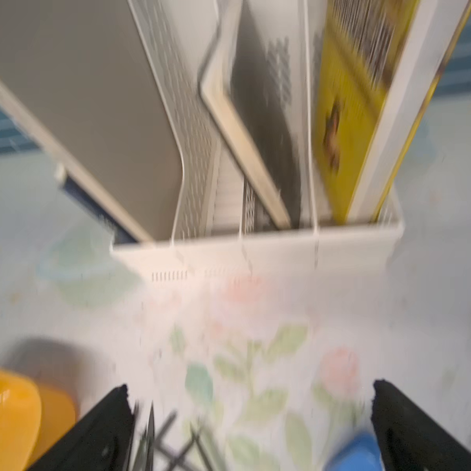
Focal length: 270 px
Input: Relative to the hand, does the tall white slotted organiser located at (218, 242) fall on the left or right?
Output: left
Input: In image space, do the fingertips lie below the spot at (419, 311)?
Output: yes
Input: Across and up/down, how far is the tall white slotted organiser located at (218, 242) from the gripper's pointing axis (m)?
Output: 0.028m to the left, then 0.045m down
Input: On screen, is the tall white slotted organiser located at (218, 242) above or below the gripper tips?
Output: above
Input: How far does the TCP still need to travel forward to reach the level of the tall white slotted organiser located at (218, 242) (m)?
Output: 0.200m
